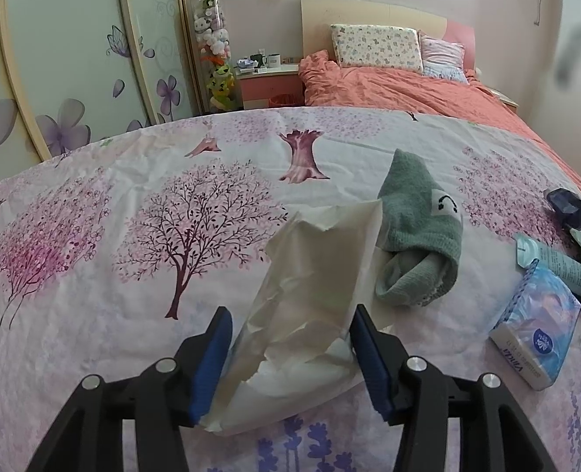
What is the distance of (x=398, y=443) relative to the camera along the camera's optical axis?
8.4cm

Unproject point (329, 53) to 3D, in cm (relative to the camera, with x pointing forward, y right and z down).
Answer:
(161.3, 27.6, -133.3)

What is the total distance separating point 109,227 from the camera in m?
0.187

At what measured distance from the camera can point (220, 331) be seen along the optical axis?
94 mm

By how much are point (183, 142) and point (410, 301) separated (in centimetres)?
27.9

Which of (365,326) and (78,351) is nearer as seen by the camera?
(365,326)

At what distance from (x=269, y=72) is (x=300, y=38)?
18.05 inches

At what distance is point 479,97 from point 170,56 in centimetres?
206.2

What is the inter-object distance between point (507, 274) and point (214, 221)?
209 mm

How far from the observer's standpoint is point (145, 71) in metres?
1.099

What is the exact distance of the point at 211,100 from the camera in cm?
184.2

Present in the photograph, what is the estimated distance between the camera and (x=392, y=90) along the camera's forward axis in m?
1.216

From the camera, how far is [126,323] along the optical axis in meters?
0.129

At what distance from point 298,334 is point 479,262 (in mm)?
137

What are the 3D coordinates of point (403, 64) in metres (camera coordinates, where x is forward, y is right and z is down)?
(1.502, 0.796, -1.230)

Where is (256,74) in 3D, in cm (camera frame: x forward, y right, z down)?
(155.6, -22.7, -108.1)

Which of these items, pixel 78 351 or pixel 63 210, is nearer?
pixel 78 351

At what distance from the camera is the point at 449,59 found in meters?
1.482

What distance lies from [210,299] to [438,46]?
2.344 metres

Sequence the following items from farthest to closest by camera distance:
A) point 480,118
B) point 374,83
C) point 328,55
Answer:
point 328,55 > point 374,83 > point 480,118

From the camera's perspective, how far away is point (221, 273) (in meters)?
0.152

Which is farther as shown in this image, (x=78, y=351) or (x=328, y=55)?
(x=328, y=55)

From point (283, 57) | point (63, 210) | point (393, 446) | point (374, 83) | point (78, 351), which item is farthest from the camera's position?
point (283, 57)
